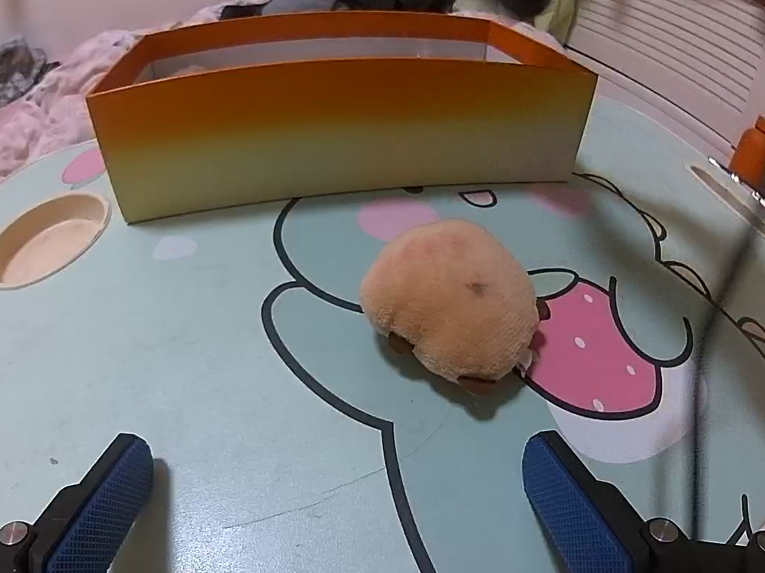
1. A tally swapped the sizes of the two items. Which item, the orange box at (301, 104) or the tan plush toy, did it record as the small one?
the orange box
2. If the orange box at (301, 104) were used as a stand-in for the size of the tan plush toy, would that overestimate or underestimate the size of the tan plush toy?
overestimate
